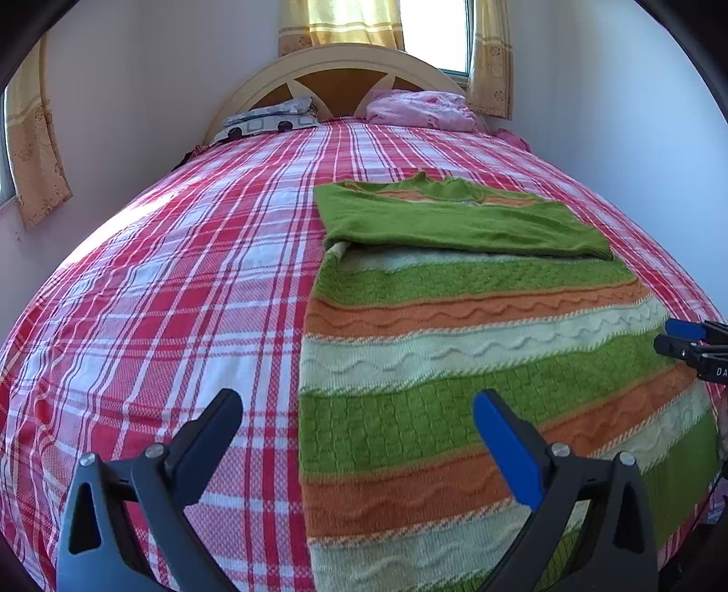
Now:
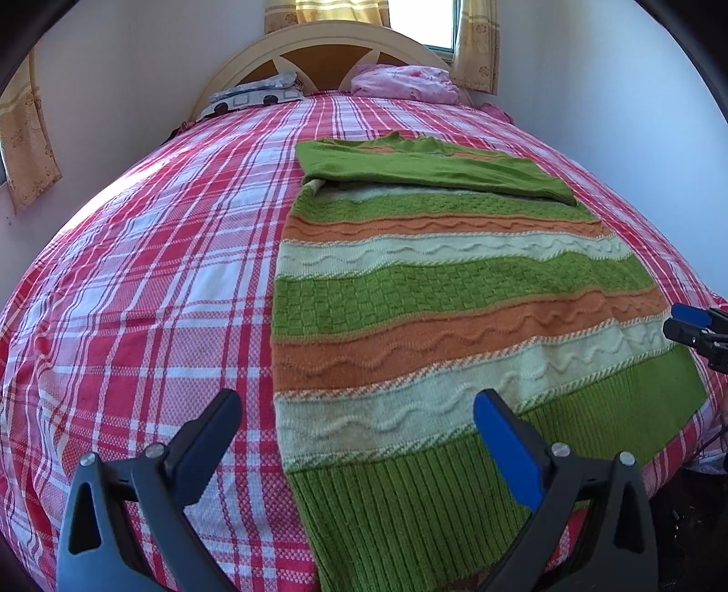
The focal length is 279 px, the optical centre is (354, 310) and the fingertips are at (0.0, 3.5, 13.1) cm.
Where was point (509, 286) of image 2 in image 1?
[561, 396]
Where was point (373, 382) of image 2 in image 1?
[415, 522]
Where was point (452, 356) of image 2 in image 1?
[501, 495]
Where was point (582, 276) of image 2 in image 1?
[629, 369]
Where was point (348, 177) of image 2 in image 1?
[377, 240]
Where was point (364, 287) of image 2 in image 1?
[405, 407]
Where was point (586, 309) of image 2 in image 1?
[630, 408]
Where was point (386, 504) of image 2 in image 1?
out of view
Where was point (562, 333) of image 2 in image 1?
[605, 441]
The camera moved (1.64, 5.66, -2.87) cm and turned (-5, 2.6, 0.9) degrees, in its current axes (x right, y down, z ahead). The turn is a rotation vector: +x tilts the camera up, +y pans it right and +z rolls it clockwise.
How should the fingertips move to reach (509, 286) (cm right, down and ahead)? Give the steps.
Match in image 1: (561, 396)
Lens distortion: too large to triangulate
Depth ≈ 17.2 cm
Right of the camera ≈ 10.8 cm
Down from the camera ≈ -1.7 cm
From the fingertips = (right, down, depth) − fingertips = (10.8, -1.7, 17.2) − (0.0, 3.5, 13.1) = (10.8, -5.2, 4.1) cm
If I closed now, would that point be between the fingertips? no
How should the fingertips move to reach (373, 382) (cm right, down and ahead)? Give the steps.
Match in image 1: (415, 522)
Lens distortion: too large to triangulate
Depth ≈ 14.2 cm
Right of the camera = (x − centre x) × depth / focal length = (373 − 354) × 14.2 / 279 = 1.0 cm
Down from the camera = (y − centre y) × depth / focal length = (382 − 310) × 14.2 / 279 = 3.7 cm
From the fingertips = (right, down, depth) − fingertips = (1.0, 3.7, 14.2) − (0.0, 3.5, 13.1) = (1.0, 0.2, 1.1) cm
If I closed now, would that point be between the fingertips? maybe
